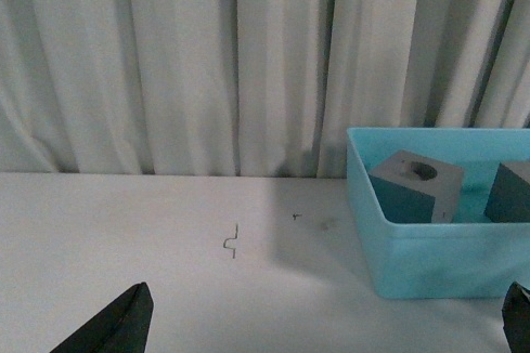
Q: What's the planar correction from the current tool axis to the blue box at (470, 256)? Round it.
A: right by 18 cm; down by 19 cm
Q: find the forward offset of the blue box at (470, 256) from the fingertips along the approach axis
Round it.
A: about 26 cm
